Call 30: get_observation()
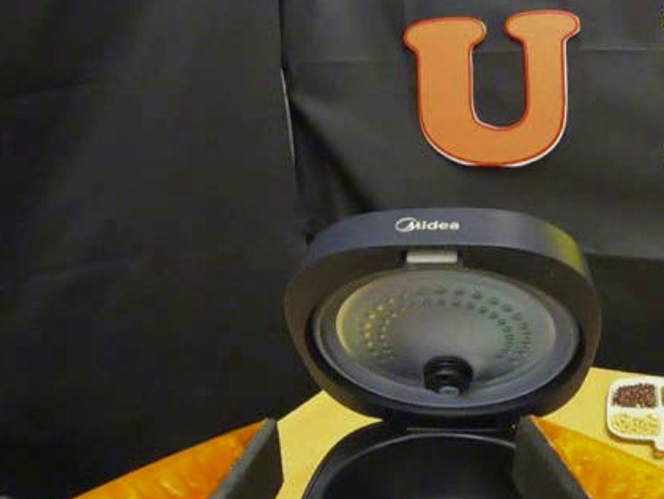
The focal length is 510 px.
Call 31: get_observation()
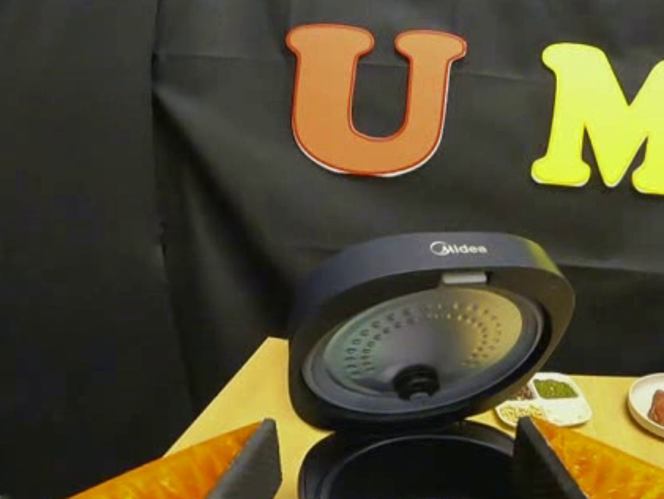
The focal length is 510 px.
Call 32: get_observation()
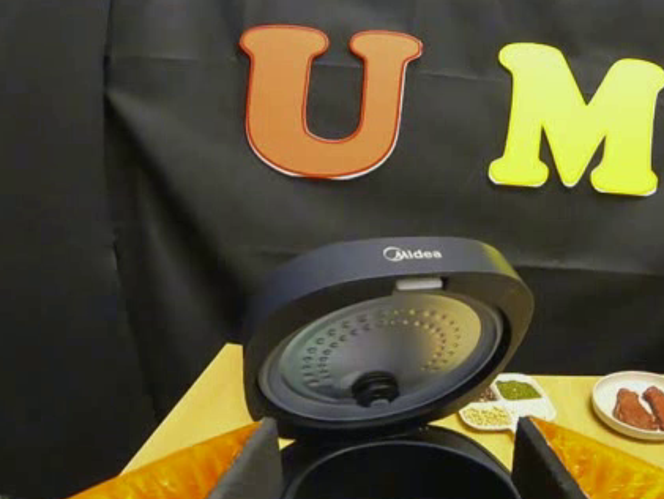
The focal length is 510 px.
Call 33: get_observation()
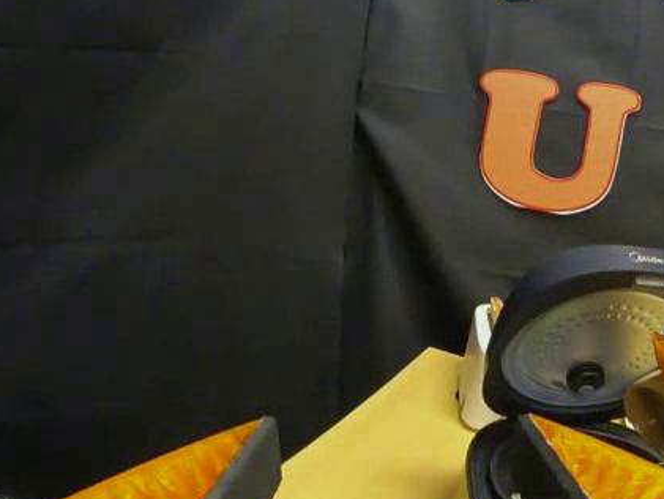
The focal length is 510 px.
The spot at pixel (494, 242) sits 92.1 centimetres from the camera.
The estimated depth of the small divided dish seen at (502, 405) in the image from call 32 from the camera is 68.6 centimetres.
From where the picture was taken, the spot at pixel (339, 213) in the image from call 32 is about 86.6 centimetres away.
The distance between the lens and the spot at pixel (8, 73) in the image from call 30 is 63.6 centimetres.
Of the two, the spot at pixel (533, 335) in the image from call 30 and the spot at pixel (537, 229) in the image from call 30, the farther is the spot at pixel (533, 335) in the image from call 30.
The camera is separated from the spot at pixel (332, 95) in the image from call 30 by 90.4 centimetres.
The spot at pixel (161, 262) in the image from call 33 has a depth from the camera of 77.3 centimetres.
